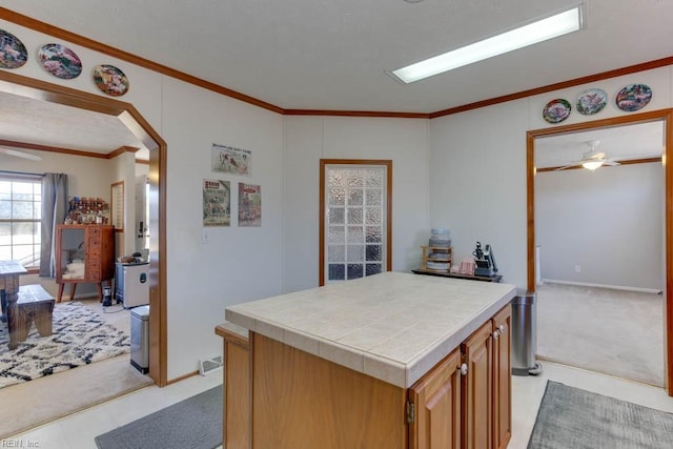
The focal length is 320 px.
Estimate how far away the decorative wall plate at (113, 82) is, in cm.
231.2
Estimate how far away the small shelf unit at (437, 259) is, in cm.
348.0
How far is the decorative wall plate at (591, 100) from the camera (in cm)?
276.8
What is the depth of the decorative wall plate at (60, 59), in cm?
209.0
